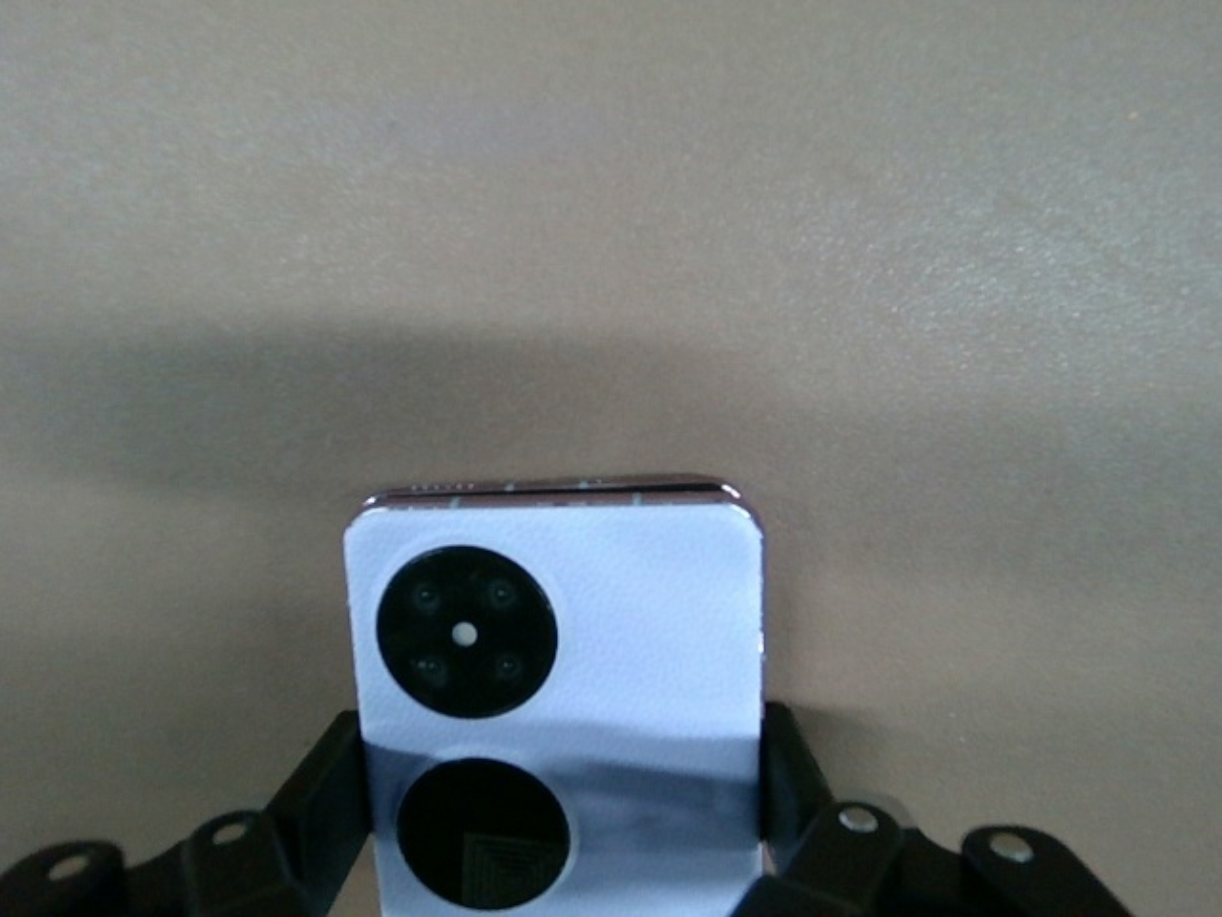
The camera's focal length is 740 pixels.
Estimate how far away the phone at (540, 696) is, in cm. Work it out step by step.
Physical span ≈ 7.2 cm
Edges: (358, 696), (760, 696)
Span in the image = 760 - 358 = 402 px
Depth = focal length · physical span / span in the image = 740 · 7.2 / 402 = 13.3 cm
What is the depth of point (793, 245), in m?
0.129
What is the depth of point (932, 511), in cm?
13.5
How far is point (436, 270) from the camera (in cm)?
13.5
